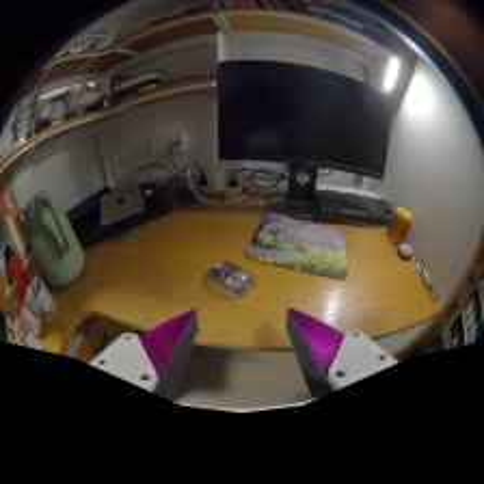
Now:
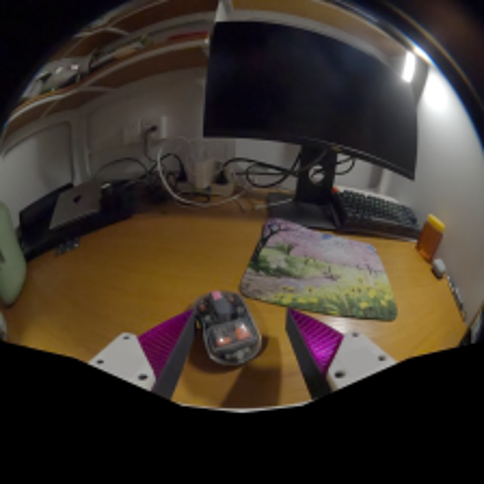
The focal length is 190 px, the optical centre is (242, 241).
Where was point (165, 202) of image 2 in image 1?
[192, 201]
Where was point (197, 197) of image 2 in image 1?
[216, 197]
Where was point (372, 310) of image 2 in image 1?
[326, 271]
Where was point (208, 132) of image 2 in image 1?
[222, 156]
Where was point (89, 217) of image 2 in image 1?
[138, 214]
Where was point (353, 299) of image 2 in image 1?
[313, 263]
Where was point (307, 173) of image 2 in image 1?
[295, 178]
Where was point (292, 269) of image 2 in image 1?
[276, 244]
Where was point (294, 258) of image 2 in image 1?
[279, 238]
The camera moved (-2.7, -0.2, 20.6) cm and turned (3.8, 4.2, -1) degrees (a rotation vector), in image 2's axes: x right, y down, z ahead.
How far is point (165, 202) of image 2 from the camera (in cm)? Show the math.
Same point in image 1: (192, 201)
Lens distortion: too large to triangulate
Depth by eye: about 49.2 cm
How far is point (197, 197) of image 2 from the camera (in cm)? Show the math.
Same point in image 1: (216, 197)
Lens distortion: small
Corrected for the turn = (216, 197) rotated by (-3.8, -4.2, 1) degrees = (203, 209)
Shift in y = 209 - 197 = 12 px
Pixels from centre = 209 - 241 = -32 px
Depth = (focal length * move down - pixels from centre * move ahead) / shift = (190 * (-0.2) - (-32) * 20.6) / 12 = (-38 - (-659.2)) / 12 = 621.2 / 12 = 51.8 cm
